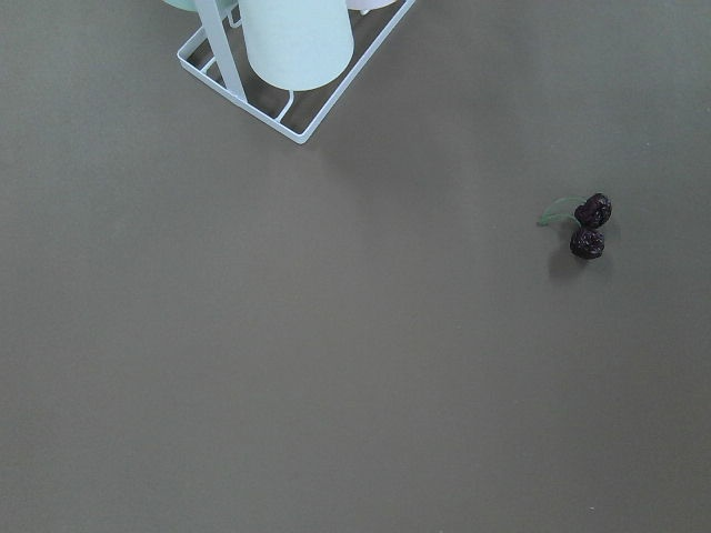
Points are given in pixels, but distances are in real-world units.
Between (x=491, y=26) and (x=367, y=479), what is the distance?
0.402 m

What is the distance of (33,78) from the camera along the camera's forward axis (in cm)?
44.7

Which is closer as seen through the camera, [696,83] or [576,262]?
[576,262]

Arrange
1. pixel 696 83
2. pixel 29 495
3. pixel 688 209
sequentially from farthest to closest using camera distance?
pixel 696 83 → pixel 688 209 → pixel 29 495

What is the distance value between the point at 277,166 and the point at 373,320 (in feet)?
0.500

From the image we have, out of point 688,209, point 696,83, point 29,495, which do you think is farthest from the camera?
point 696,83

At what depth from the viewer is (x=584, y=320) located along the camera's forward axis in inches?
16.06

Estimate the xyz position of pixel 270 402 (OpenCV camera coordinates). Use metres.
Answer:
(-0.064, 0.100, 0.388)

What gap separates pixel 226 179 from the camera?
0.429 m

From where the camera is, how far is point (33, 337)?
1.297 ft

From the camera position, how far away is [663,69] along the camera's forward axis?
463 mm

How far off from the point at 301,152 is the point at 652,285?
307 mm

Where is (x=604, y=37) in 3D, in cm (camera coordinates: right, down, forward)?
(22.7, -21.2, 46.9)

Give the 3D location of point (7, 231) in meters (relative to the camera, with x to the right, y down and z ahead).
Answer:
(-0.281, -0.031, 0.415)

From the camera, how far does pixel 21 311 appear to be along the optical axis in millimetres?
400

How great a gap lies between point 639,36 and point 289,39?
1.124 ft

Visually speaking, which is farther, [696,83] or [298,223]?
[696,83]

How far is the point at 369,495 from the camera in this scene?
374 mm

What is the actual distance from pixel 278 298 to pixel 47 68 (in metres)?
0.291

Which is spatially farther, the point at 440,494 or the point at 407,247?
the point at 407,247

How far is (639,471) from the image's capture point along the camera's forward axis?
382 mm

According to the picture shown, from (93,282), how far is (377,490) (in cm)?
26.9

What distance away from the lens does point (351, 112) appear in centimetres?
44.6
